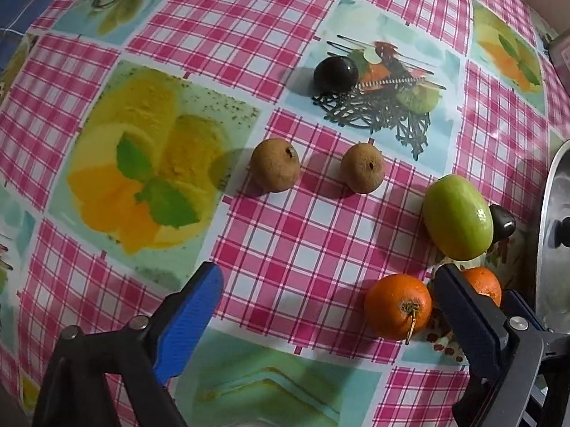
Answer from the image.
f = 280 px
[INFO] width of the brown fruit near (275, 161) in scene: 24 mm
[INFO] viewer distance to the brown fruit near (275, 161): 129 mm
